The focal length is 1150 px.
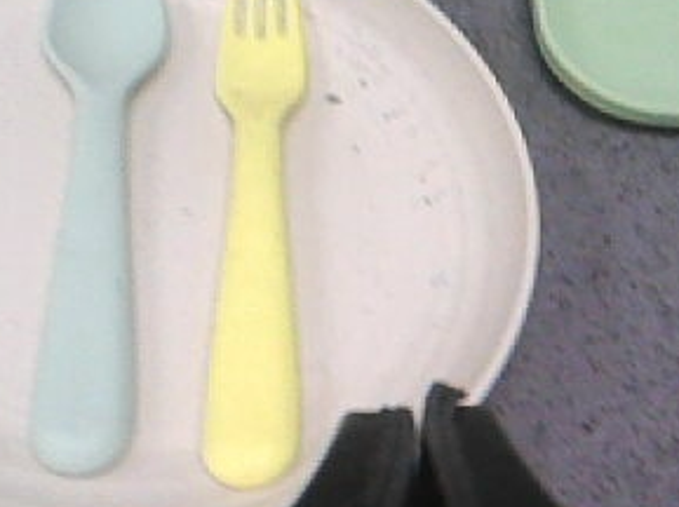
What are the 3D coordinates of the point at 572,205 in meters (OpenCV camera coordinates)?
(0.068, -0.014, 0.332)

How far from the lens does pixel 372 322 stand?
30.1 cm

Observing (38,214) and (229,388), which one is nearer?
(229,388)

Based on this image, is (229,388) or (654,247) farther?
(654,247)

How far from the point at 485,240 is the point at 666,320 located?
0.184ft

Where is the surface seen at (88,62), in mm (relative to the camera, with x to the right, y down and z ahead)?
(-69, -53, 322)

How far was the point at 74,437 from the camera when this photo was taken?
0.27m

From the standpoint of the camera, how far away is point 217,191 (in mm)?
316

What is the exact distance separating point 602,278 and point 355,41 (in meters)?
0.10

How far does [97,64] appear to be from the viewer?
0.32 metres

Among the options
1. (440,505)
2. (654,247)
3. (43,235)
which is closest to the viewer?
(440,505)

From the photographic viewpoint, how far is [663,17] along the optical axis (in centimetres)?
37.4

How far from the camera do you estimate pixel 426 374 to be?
0.29 metres

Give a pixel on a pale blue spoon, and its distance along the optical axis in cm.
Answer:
[97, 200], 30.4 cm

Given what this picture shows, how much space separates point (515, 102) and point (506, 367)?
0.09 metres

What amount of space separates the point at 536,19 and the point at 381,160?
71mm

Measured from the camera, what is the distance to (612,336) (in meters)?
0.31

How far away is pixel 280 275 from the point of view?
29.2cm

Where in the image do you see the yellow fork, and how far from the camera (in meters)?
(254, 235), 0.295 meters
